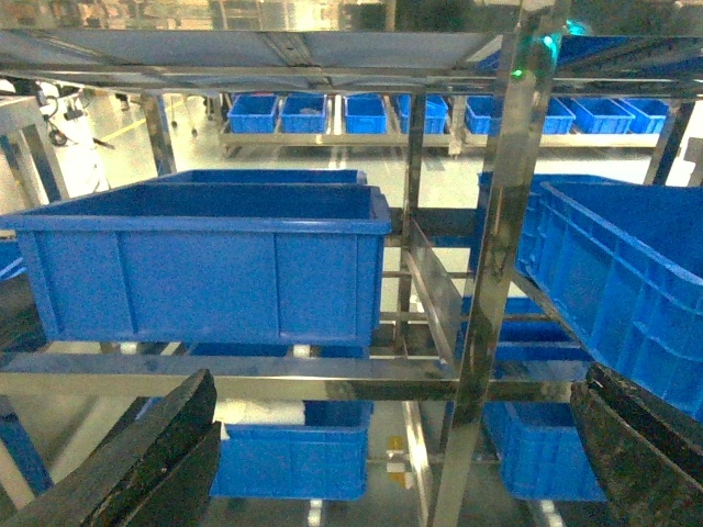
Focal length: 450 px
What is the distance between the camera and the point at <367, 421>?
[A] 81.7 centimeters
[B] 149.3 centimeters

[A]

What is the distance between the camera and the point at <395, 450>?
[A] 115.1 centimeters
[B] 249.5 centimeters
[C] 53.1 centimeters

[A]

What is the distance between the camera and the point at <207, 250>?
[A] 53.6 centimeters
[B] 22.6 centimeters
[C] 34.8 centimeters

[A]

